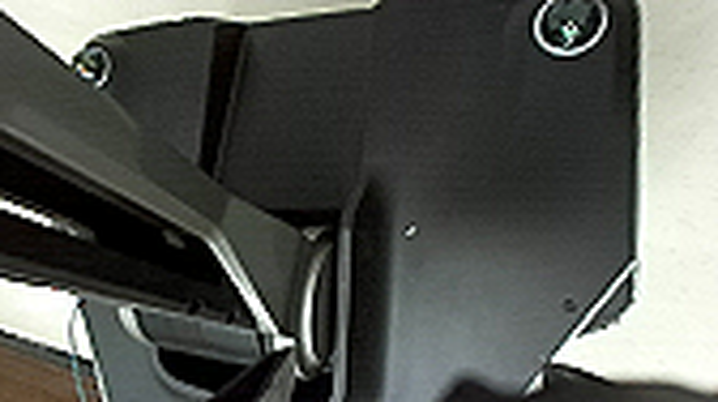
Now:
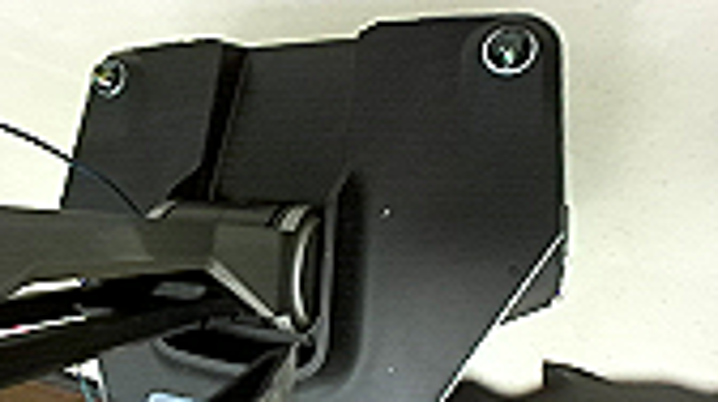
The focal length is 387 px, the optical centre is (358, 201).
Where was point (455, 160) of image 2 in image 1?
[497, 166]
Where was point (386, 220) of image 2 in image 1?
[412, 240]
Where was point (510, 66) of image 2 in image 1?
[571, 44]
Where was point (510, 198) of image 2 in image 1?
[568, 215]
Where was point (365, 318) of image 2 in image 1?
[389, 356]
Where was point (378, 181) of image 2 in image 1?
[402, 192]
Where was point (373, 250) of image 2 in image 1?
[398, 276]
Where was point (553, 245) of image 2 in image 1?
[622, 276]
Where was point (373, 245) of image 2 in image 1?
[398, 271]
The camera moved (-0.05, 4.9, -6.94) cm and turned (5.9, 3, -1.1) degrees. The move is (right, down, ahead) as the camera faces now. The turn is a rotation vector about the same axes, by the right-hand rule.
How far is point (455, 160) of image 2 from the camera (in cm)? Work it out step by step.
In image 1: (497, 166)
Lens distortion: small
With the camera's turn undone = (497, 166) rotated by (-5.9, -3, 1.1) degrees = (474, 209)
Parallax in y = 209 − 160 = 49 px
Pixels from centre = 209 − 201 = 8 px
Depth = (focal length × move down − pixels from centre × move ahead) ÷ parallax = (387 × 4.9 − 8 × (-6.94)) ÷ 49 = (1896.3 − (-55.52)) ÷ 49 = 1951.82 ÷ 49 = 39.8 cm
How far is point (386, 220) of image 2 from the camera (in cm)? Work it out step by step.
In image 1: (412, 240)
Lens distortion: small
With the camera's turn undone = (412, 240) rotated by (-5.9, -3, 1.1) degrees = (391, 281)
Parallax in y = 281 − 220 = 61 px
Pixels from centre = 281 − 201 = 80 px
Depth = (focal length × move down − pixels from centre × move ahead) ÷ parallax = (387 × 4.9 − 80 × (-6.94)) ÷ 61 = (1896.3 − (-555.2)) ÷ 61 = 2451.5 ÷ 61 = 40.2 cm
